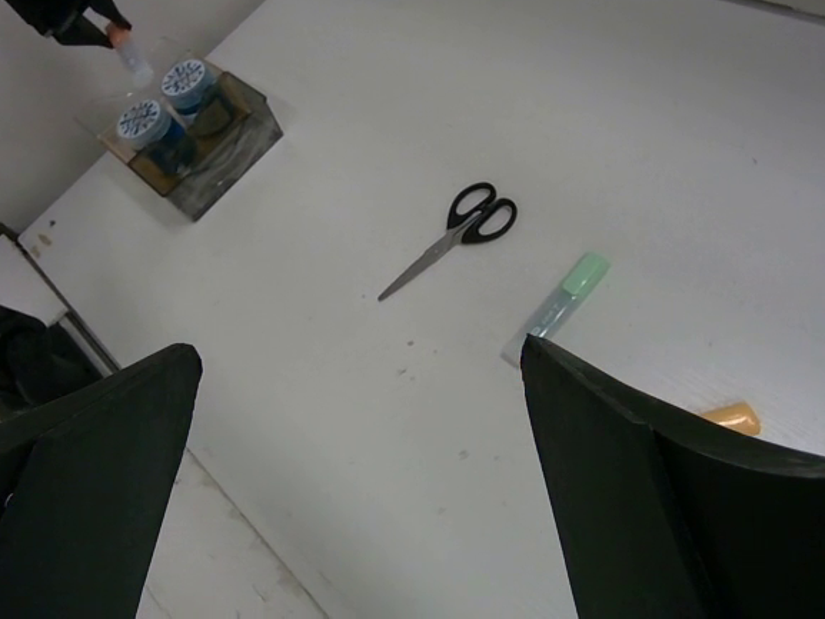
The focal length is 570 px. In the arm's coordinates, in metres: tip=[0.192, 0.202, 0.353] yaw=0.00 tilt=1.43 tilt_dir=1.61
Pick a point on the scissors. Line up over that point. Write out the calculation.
Scissors: at (463, 225)
Spot straight below the gripper: (496, 526)
Offset right in the image ~ 0.001 m
Offset up in the image ~ 0.266 m
Image right, in the arm's axes = (cos(yaw), sin(yaw)) = (cos(0.00), sin(0.00)) = (1.000, 0.000)
Image up, in the arm's axes = (-sin(yaw), cos(yaw)) = (0.000, 1.000)
Move = offset right * image right + offset up * image up = 0.001 * (1.000, 0.000) + 0.266 * (0.000, 1.000) = (0.001, 0.266) m
Target = tip + move = (0.192, 0.202) + (0.001, 0.266) = (0.193, 0.468) m
Length of the move = sqrt(0.001**2 + 0.266**2) = 0.266 m
Already lined up (within 0.02 m)? 0.266 >= 0.02, so no
